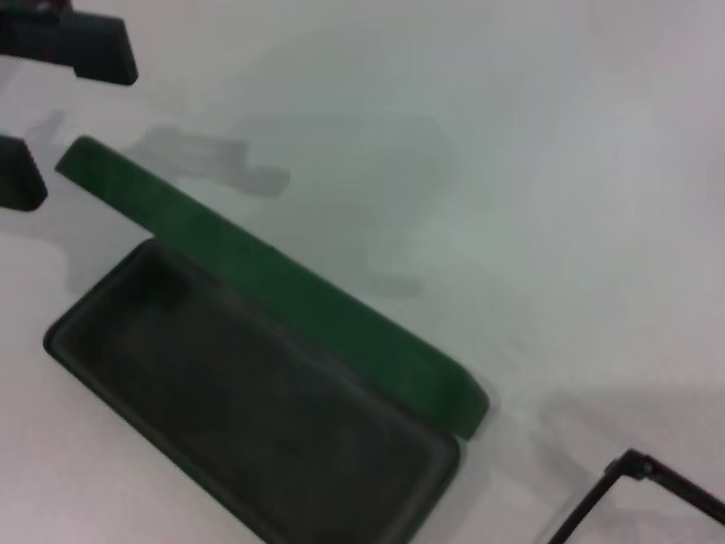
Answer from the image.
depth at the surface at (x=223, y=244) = 20 centimeters.
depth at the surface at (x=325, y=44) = 35 centimeters.
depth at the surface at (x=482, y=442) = 24 centimeters.
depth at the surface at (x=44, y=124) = 34 centimeters.
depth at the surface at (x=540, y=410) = 25 centimeters.
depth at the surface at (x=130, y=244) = 30 centimeters.
